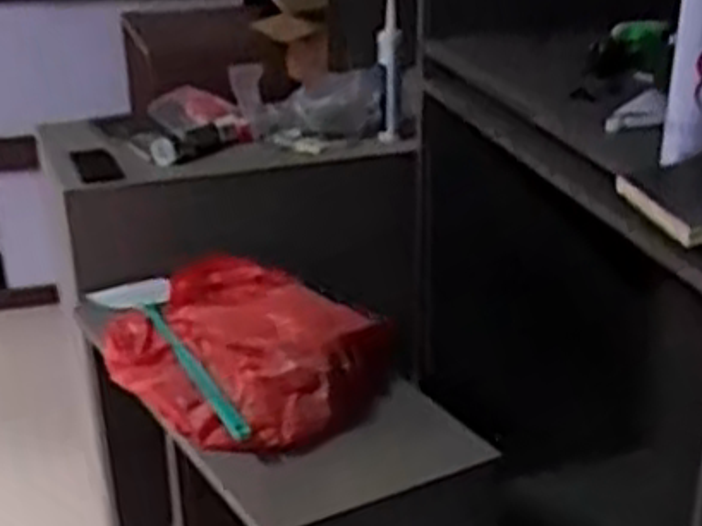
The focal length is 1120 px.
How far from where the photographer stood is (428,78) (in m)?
2.023

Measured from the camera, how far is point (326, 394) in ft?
4.794

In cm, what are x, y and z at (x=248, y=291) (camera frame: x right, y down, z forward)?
(-16.2, 4.6, 177.6)

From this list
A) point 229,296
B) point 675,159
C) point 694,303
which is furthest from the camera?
point 694,303

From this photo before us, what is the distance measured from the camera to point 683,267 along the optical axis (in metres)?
1.188

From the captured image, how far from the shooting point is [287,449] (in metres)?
1.429

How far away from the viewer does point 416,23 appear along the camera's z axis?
2303 mm

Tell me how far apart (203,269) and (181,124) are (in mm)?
477

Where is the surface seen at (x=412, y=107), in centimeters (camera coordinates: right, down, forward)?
(12.8, -31.7, 235.7)

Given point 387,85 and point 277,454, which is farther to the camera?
point 387,85

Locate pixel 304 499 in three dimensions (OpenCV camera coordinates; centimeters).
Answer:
(-5.7, 29.0, 136.2)

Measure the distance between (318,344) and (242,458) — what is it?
19.2 centimetres

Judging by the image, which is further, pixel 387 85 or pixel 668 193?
pixel 387 85

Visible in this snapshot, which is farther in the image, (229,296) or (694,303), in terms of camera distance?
(694,303)

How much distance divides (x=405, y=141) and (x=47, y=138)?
2.178 feet

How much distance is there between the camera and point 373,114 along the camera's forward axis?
2323mm

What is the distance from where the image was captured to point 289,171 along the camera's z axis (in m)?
2.145

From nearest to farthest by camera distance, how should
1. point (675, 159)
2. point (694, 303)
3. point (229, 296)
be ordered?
1. point (675, 159)
2. point (229, 296)
3. point (694, 303)

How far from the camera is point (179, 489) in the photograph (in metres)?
2.037

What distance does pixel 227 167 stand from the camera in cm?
214.9

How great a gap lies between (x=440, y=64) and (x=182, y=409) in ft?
2.769

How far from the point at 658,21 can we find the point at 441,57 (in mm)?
373

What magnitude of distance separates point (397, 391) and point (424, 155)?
27.68 inches
